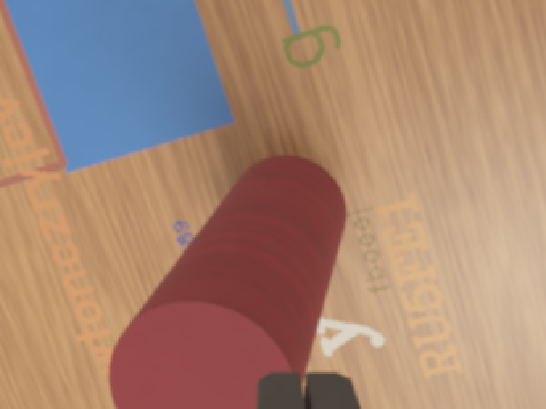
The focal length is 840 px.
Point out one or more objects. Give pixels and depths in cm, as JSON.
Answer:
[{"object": "cylinder", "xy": [231, 316], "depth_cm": 11.9}]

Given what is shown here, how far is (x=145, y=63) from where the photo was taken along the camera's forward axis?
0.20 metres

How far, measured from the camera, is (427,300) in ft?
0.68

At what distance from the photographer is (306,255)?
152 mm

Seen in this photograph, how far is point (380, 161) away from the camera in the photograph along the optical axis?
0.651 ft

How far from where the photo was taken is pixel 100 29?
0.20 metres

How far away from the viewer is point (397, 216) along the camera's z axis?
0.20 meters

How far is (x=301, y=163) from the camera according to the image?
0.20m
